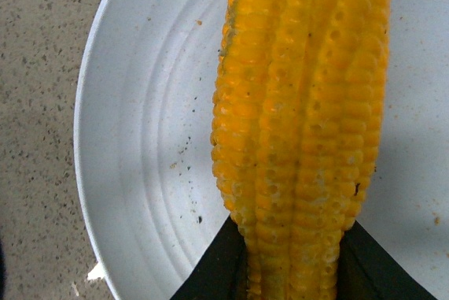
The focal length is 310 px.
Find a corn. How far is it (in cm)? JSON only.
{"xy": [299, 95], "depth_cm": 7.0}
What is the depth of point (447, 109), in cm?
11.1
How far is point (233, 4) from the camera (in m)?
0.07
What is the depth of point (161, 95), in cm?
13.2
